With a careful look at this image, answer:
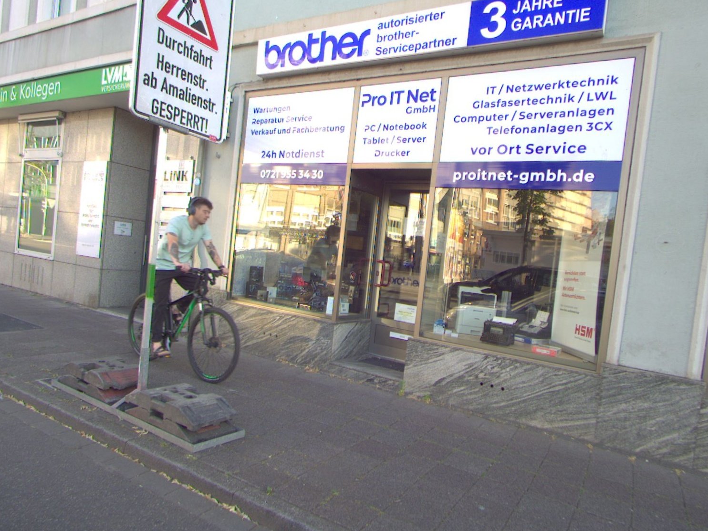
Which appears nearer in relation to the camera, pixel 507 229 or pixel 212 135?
pixel 212 135

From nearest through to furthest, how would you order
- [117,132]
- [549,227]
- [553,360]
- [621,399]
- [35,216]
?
[621,399]
[553,360]
[117,132]
[35,216]
[549,227]

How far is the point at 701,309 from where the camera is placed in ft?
12.0

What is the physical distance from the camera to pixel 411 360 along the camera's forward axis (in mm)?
5806

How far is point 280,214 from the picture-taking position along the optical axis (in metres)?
7.70

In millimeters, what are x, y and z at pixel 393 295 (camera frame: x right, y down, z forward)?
(744, 546, 8799)

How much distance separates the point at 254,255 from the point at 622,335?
4.76 m

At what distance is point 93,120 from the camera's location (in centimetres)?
827

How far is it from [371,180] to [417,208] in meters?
5.76

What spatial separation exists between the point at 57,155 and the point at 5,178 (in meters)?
2.07

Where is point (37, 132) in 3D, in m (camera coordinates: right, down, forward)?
(-6.31, -2.54, 9.70)

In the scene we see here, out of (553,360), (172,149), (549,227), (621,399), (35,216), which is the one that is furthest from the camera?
(549,227)

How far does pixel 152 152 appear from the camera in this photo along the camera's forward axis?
851 cm

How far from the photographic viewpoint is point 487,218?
1412 cm

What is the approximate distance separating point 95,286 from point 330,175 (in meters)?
4.89

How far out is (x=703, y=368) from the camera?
3611 mm

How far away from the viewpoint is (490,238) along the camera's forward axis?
55.0 feet

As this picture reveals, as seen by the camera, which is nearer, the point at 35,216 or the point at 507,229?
the point at 35,216

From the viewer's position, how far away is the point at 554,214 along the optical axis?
11884 mm

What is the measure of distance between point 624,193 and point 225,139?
343 cm

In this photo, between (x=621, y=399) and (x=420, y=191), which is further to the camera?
(x=420, y=191)

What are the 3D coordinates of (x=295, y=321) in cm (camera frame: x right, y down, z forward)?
(-70, 65, 570)

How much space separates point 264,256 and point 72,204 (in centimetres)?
409
